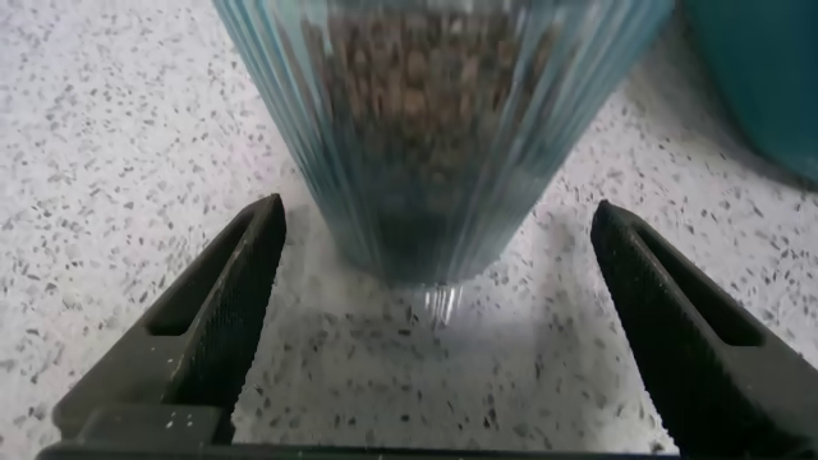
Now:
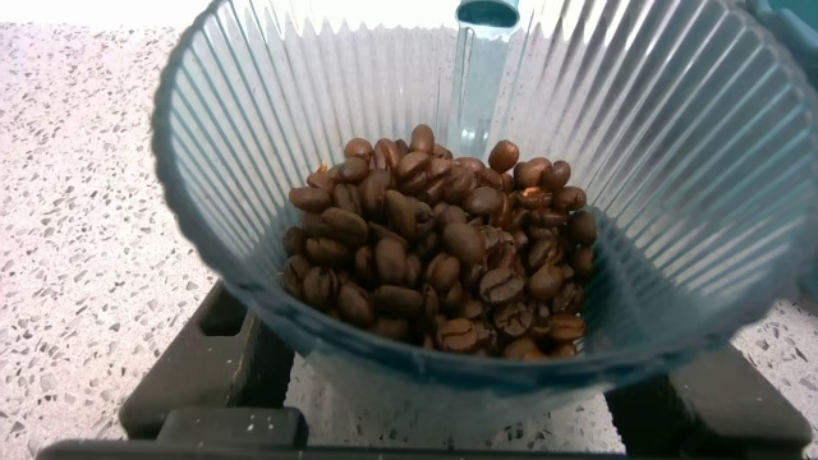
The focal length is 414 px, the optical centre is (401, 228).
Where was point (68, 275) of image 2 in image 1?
[78, 163]
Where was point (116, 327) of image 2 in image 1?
[130, 206]
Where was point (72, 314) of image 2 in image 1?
[86, 196]
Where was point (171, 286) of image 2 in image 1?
[178, 170]
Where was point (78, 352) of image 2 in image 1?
[97, 226]
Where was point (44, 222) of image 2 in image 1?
[48, 118]
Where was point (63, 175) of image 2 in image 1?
[60, 76]
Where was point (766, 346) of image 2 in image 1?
[727, 208]
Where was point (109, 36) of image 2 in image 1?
out of view
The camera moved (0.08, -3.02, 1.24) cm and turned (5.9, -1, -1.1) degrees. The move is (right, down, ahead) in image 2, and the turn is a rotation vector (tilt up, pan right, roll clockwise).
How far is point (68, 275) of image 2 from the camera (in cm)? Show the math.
Same point in image 1: (78, 163)
Lens distortion: small
Corrected for the turn = (78, 163) rotated by (-5.9, 1, 1.1) degrees = (94, 201)
Disparity in y = 201 − 275 = -74 px
Pixels from centre = 201 − 228 = -27 px
Depth = (focal length × move down − pixels from centre × move ahead) / disparity = (414 × (-3.02) − (-27) × 1.24) / (-74) = (-1250.28 − (-33.48)) / (-74) = -1216.8 / (-74) = 16.4 cm
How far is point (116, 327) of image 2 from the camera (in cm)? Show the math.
Same point in image 1: (130, 206)
Lens distortion: small
Corrected for the turn = (130, 206) rotated by (-5.9, 1, 1.1) degrees = (140, 244)
Disparity in y = 244 − 327 = -83 px
Pixels from centre = 244 − 228 = 16 px
Depth = (focal length × move down − pixels from centre × move ahead) / disparity = (414 × (-3.02) − 16 × 1.24) / (-83) = (-1250.28 − 19.84) / (-83) = -1270.12 / (-83) = 15.3 cm
